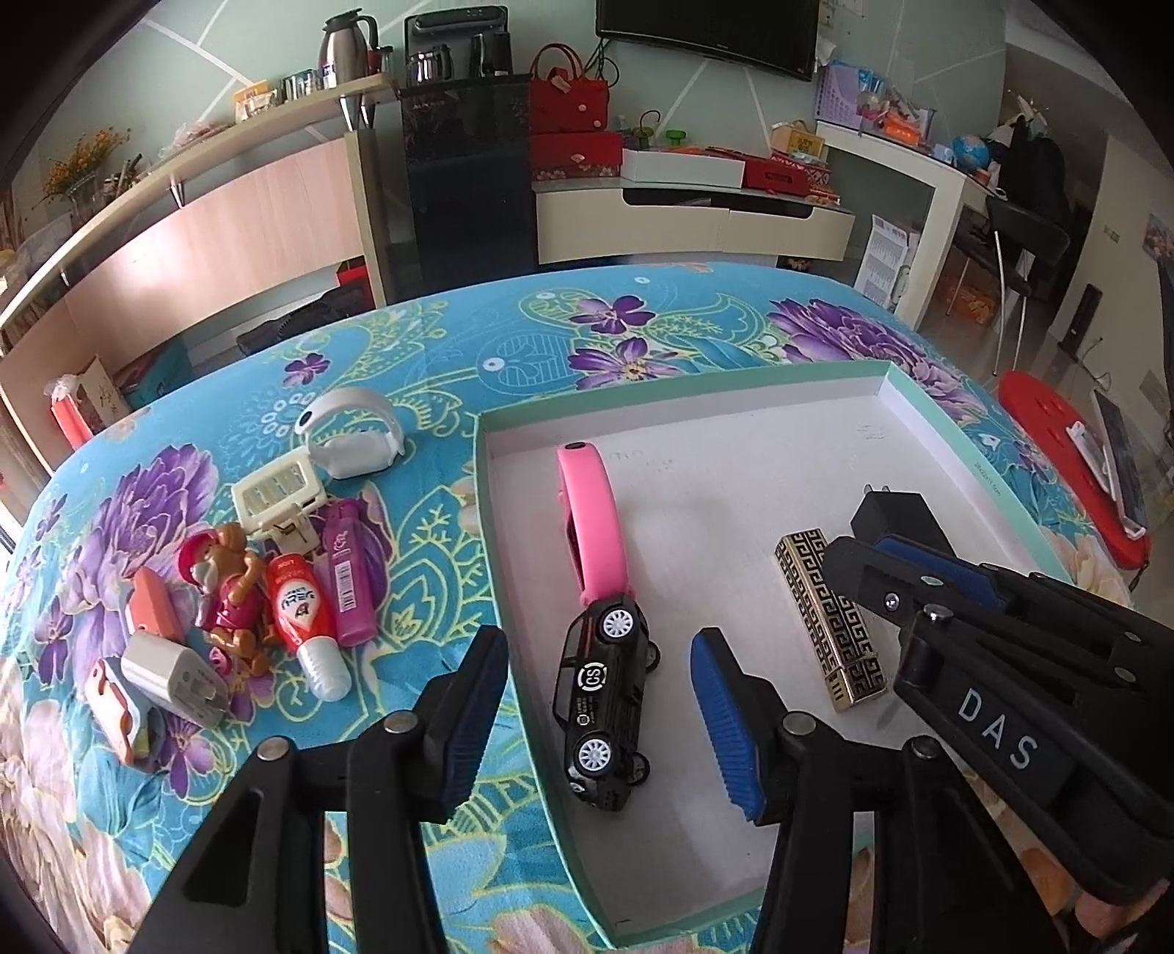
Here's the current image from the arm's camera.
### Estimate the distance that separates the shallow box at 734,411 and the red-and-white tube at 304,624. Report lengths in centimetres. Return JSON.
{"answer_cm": 25.4}

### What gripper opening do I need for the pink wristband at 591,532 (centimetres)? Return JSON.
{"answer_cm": 1.7}

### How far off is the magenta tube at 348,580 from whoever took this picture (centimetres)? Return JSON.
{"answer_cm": 18.0}

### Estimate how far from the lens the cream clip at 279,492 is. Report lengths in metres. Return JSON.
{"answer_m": 0.194}

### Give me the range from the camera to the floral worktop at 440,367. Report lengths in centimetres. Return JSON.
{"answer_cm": 28.5}

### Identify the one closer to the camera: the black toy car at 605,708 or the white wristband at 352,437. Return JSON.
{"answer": "black toy car"}

